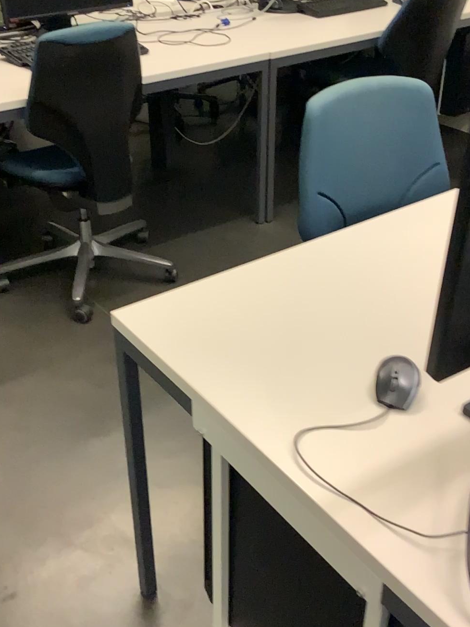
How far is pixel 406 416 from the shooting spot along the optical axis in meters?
1.12

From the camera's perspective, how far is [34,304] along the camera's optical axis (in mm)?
2769

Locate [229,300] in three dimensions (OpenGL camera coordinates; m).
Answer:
(-0.01, 0.02, -1.38)

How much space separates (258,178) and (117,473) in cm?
153

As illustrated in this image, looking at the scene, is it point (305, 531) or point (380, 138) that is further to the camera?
point (380, 138)

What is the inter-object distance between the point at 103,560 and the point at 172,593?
0.18 meters

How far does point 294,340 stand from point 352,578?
0.42m

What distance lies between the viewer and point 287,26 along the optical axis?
3299 mm

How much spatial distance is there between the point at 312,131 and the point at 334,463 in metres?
0.89

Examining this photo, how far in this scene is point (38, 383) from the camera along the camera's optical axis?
93.5 inches

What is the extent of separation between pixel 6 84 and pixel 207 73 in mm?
720

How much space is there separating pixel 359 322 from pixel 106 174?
58.1 inches

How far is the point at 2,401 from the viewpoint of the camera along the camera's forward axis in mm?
2300

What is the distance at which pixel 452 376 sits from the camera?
1.20 m

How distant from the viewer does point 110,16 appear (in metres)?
3.15

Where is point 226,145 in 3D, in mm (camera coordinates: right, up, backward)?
(-48, 902, -4082)

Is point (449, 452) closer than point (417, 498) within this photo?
No

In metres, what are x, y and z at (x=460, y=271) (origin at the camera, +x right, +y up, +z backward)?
(0.25, 0.05, -0.85)

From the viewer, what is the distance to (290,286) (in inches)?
56.1

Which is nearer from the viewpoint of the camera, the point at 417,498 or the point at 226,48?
the point at 417,498

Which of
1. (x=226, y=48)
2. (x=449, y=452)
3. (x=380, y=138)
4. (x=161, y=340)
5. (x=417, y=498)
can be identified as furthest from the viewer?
(x=226, y=48)

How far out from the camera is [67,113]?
241 cm

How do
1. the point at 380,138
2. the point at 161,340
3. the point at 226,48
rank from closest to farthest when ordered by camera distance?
1. the point at 161,340
2. the point at 380,138
3. the point at 226,48
